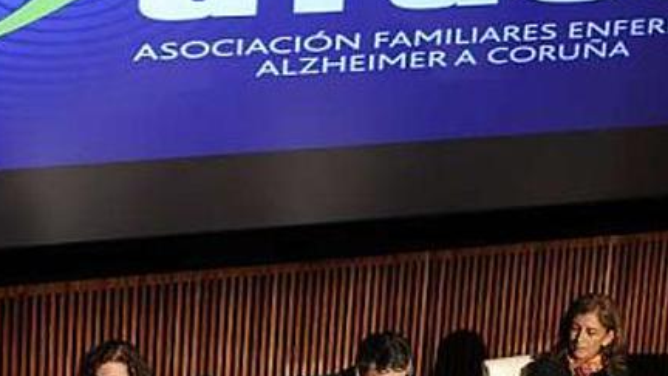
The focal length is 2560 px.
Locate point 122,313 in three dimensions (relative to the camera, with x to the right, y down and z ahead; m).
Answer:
(-0.62, 0.37, 7.45)

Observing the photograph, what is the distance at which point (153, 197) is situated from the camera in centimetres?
717

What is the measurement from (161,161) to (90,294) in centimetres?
50

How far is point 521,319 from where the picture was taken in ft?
26.5

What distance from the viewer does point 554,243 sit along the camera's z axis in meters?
8.03

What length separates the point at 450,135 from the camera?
24.7ft

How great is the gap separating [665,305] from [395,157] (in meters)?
1.33

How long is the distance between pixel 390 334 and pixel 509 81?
1.08m

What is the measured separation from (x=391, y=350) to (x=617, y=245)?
1.63 m

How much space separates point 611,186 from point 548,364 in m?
0.84

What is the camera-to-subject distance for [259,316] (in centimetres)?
767

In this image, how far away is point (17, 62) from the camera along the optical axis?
22.6ft

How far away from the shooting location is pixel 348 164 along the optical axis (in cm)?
739

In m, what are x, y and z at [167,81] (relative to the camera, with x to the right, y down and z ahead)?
(-0.46, -0.30, 7.07)

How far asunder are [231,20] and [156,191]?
524 millimetres

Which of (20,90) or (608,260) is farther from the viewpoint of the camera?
(608,260)

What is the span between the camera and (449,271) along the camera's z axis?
7.91 metres

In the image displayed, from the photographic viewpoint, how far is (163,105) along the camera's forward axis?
7.09 m

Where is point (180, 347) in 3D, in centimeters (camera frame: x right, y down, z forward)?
(-46, 47, 758)
